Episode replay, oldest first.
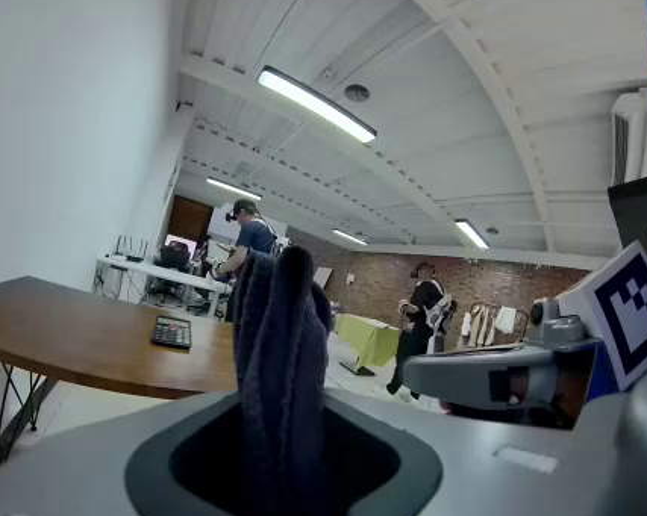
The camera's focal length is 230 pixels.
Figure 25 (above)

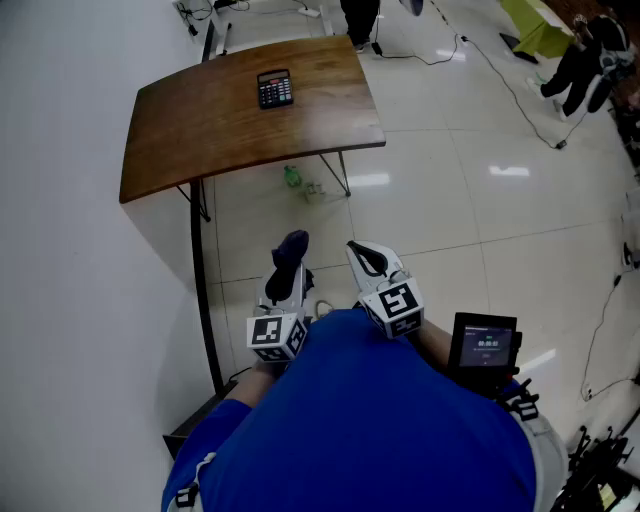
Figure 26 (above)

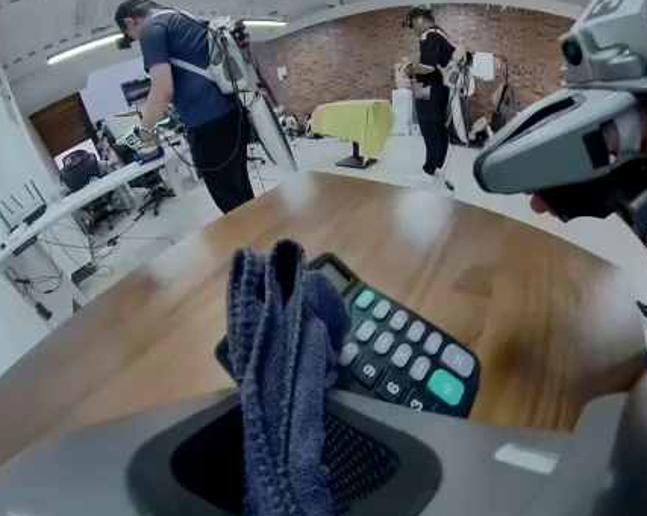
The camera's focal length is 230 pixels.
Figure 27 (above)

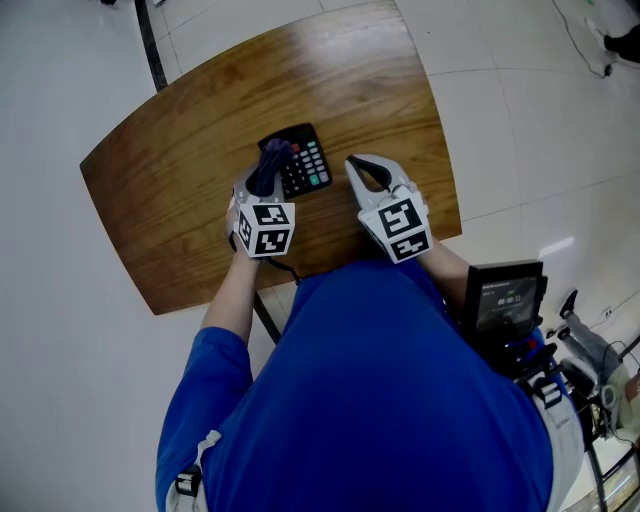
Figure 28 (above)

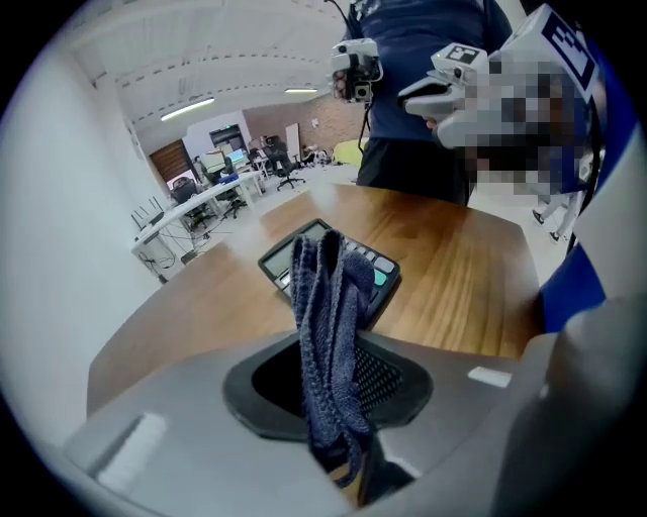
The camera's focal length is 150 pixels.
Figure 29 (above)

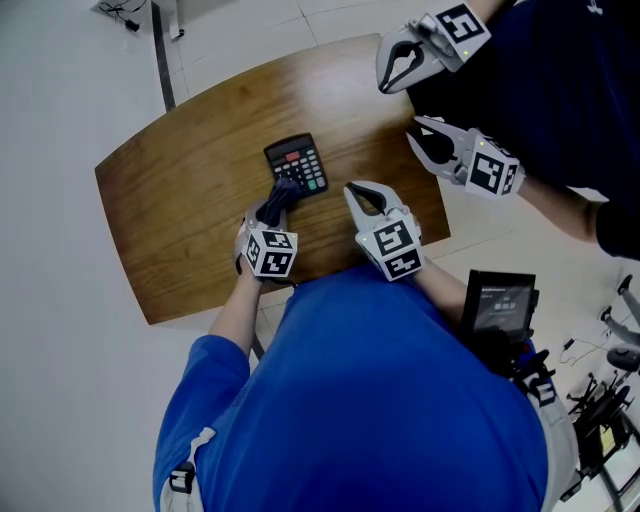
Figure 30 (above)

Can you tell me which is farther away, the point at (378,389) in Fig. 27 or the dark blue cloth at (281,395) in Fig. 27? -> the point at (378,389) in Fig. 27
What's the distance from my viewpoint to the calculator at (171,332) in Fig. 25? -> 0.53 m
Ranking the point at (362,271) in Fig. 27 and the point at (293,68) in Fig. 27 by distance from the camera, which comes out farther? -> the point at (293,68) in Fig. 27
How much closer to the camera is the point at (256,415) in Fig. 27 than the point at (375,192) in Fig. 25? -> 3.71 m
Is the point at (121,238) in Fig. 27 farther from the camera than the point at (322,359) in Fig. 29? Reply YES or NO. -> YES
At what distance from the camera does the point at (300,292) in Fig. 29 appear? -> 0.09 m
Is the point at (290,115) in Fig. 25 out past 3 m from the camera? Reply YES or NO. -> NO
